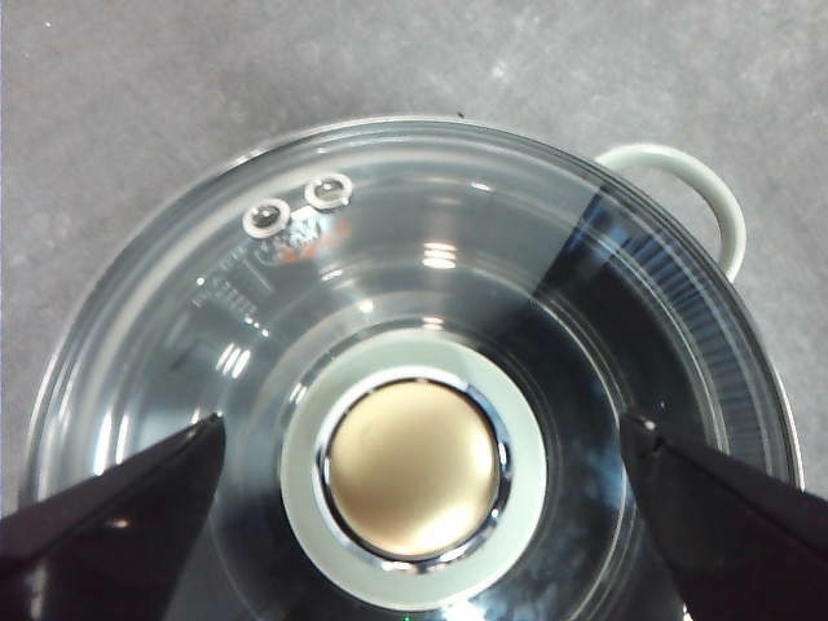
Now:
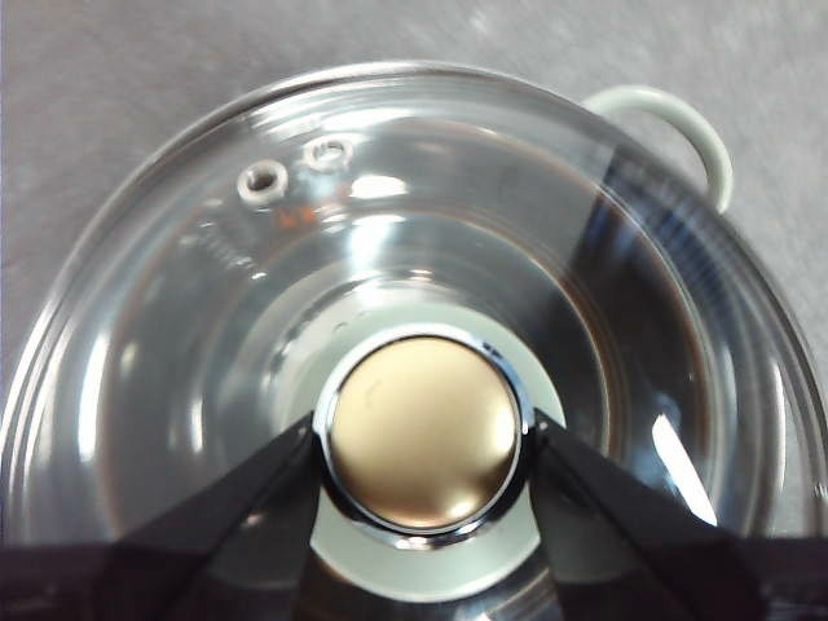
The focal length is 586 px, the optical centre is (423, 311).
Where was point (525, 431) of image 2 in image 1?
moved
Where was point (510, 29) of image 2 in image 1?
[531, 77]
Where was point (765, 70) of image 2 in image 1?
[795, 113]
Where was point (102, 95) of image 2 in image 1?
[139, 146]
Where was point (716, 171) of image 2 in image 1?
[728, 227]
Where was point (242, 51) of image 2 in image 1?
[270, 103]
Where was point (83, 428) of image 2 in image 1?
hidden
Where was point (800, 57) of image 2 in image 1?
out of view
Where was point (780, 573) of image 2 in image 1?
on the gripper
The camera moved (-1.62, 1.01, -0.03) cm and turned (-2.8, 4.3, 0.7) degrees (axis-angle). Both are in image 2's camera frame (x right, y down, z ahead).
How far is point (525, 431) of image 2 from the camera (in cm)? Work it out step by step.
Same point in image 1: it moved, so can't triangulate
Depth by eye ≈ 11.4 cm
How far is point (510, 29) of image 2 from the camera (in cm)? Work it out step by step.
Same point in image 1: (531, 77)
Lens distortion: small
With the camera's turn undone = (531, 77) rotated by (2.8, -4.3, -0.7) degrees = (485, 45)
Parallax in x = 485 − 510 = -25 px
Pixels from centre = 485 − 423 = 62 px
Depth = (focal length × move right − pixels from centre × move ahead) ÷ parallax = (586 × (-1.62) − 62 × (-0.03)) ÷ (-25) = (-949.32 − (-1.86)) ÷ (-25) = -947.46 ÷ (-25) = 37.9 cm
